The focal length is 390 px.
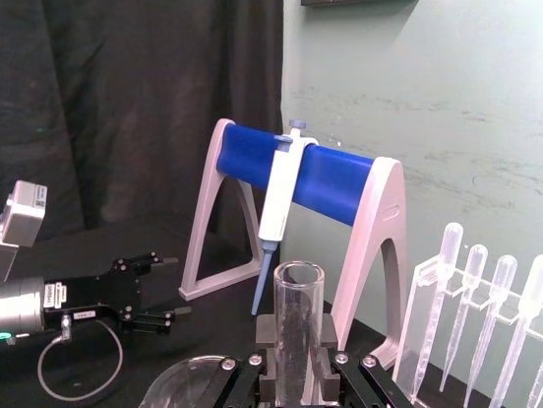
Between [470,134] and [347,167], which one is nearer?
[347,167]

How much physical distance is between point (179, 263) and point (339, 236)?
0.44 metres

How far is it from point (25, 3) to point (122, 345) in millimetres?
565

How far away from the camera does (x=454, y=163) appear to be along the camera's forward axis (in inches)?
28.34

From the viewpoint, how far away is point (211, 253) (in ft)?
2.48

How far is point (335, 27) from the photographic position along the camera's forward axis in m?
0.83

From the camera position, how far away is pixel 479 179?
695 mm

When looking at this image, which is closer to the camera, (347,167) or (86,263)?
(347,167)

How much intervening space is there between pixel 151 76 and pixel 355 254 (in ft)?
2.04

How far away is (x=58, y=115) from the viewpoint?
70.9cm

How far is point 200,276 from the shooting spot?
686 mm

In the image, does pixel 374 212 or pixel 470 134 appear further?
pixel 470 134

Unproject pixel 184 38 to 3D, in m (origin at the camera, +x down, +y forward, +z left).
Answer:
(-0.348, 0.812, 0.184)

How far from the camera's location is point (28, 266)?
0.68 metres

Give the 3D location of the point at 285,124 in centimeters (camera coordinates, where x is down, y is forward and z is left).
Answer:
(-20.6, 101.1, -3.7)

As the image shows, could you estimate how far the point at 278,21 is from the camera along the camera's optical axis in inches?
34.99

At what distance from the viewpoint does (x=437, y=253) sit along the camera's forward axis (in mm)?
801

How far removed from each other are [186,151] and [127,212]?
0.633ft

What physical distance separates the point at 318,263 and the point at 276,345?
3.127ft

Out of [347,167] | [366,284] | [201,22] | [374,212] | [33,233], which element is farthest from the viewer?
[366,284]

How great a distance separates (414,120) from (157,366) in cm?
62.1

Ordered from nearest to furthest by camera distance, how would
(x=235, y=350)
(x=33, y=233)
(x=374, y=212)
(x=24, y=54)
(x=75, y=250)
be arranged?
(x=33, y=233) < (x=374, y=212) < (x=235, y=350) < (x=24, y=54) < (x=75, y=250)

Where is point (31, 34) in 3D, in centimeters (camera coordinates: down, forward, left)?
(-28.4, 64.0, 40.3)
